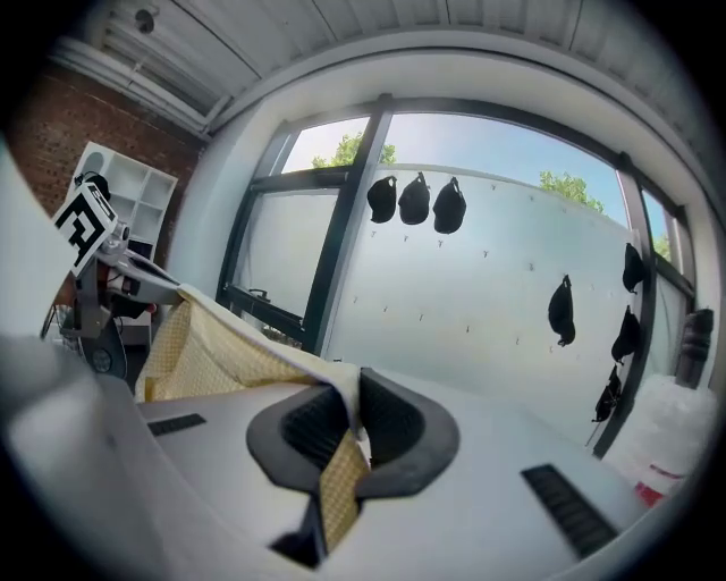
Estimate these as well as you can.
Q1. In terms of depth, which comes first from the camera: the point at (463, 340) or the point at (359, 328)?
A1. the point at (463, 340)

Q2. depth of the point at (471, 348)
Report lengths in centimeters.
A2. around 58.5 cm

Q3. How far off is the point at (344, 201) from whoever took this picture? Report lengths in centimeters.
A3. around 74.3 cm

